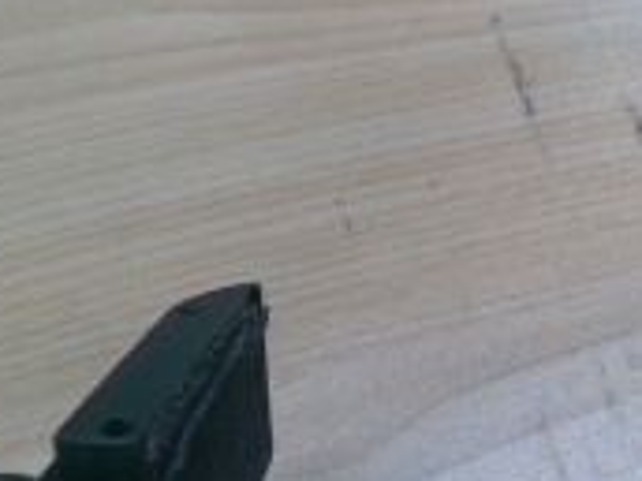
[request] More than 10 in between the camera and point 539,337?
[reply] Nope.
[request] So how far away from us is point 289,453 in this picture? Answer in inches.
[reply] 5.5 in.
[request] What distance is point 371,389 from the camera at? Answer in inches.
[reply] 5.7 in.
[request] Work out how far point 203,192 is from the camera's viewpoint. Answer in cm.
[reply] 17.0 cm.
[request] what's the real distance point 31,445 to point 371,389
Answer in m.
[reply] 0.060 m.
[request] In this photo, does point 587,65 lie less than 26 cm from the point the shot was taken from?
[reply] Yep.
